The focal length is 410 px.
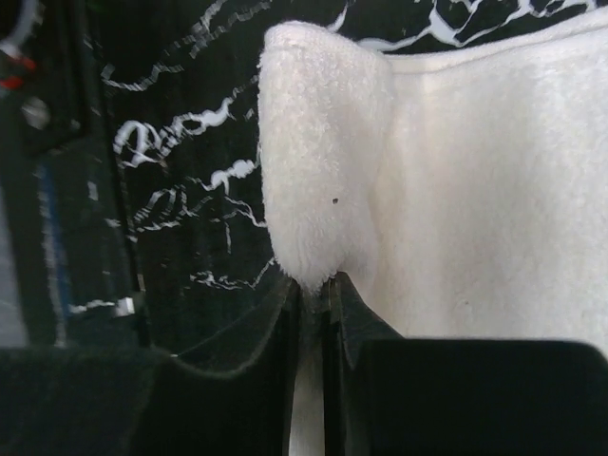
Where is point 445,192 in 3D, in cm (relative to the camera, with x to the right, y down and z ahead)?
(5.7, -1.4, 16.1)

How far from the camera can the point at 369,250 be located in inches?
6.48

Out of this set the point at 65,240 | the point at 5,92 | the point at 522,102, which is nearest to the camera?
the point at 522,102

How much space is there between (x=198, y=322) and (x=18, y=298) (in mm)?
179

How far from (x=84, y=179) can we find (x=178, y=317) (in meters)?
0.119

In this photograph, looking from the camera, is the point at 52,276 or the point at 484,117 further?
the point at 52,276

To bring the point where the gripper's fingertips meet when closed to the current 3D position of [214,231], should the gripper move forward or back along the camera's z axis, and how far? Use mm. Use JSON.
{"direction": "forward", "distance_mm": 82}

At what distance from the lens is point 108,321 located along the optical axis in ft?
0.913

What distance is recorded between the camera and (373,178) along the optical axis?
0.169m

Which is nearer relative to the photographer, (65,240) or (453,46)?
(453,46)

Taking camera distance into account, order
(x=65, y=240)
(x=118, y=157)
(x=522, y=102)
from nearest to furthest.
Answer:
(x=522, y=102)
(x=118, y=157)
(x=65, y=240)

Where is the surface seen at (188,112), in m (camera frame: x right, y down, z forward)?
(-0.064, -0.065, 0.238)

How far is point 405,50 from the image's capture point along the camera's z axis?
176mm

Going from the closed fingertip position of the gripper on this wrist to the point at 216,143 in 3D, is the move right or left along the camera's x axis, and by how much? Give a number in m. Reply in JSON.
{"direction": "left", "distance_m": 0.051}

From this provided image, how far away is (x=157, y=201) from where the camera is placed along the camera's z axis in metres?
0.252

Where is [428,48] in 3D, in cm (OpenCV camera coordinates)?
(5.3, -7.6, 17.1)

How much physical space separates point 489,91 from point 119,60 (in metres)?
0.223

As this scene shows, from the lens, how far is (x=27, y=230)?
12.52 inches

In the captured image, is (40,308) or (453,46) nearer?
(453,46)

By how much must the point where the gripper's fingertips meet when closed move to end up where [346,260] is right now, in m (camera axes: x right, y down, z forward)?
(0.012, -0.007, 0.002)

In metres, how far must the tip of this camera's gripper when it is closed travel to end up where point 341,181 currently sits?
0.037

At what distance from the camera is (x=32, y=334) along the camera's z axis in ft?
1.045

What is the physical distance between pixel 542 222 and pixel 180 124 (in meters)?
0.193

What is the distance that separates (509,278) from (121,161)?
233mm

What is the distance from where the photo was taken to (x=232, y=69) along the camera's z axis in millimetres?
222

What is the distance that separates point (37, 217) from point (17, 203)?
2.7 centimetres

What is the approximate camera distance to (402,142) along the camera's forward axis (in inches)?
6.58
